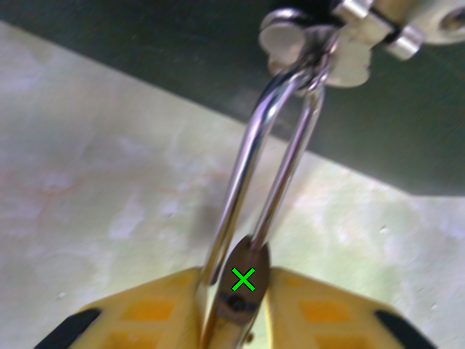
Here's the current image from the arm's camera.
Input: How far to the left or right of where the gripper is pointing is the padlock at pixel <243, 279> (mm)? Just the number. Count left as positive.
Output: -2
